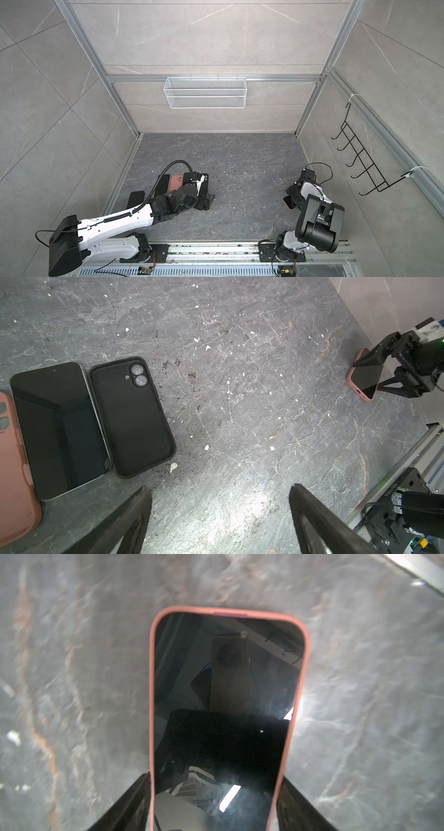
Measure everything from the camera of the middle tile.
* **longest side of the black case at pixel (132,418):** 15.4 centimeters.
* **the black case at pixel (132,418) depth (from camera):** 21.5 centimeters.
